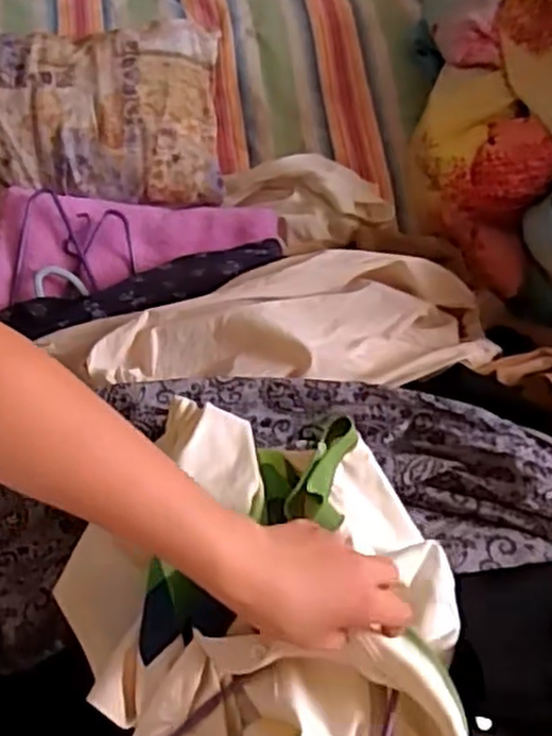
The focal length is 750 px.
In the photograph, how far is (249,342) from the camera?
2.402 ft

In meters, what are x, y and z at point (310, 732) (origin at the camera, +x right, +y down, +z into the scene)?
(0.018, 0.226, 0.500)

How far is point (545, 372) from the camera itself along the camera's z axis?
76.4 centimetres

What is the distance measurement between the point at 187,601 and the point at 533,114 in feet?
2.23

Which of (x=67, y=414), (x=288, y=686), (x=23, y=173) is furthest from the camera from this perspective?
(x=23, y=173)

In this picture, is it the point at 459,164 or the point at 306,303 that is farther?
the point at 459,164

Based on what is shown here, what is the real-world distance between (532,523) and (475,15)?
0.64 meters

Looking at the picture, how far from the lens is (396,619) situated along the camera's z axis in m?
0.50

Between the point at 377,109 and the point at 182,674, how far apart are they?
77.5cm

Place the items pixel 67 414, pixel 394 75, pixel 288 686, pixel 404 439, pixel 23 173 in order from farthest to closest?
pixel 394 75 > pixel 23 173 > pixel 404 439 > pixel 288 686 > pixel 67 414

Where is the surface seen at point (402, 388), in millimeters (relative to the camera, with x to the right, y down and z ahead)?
(112, 16, 734)

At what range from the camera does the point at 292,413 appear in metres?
0.71

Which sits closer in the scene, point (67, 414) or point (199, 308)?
point (67, 414)

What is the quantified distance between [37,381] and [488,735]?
418 mm

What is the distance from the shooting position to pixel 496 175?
0.91 metres

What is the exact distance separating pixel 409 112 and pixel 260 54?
22.4cm

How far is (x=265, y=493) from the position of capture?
58.8cm

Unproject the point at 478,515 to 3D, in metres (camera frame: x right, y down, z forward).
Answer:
(0.160, 0.119, 0.672)

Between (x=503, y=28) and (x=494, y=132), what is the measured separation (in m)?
0.14

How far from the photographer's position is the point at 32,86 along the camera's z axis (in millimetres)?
845

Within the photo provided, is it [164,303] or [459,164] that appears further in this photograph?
[459,164]

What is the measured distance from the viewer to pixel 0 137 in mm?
838

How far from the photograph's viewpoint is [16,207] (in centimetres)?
81.5
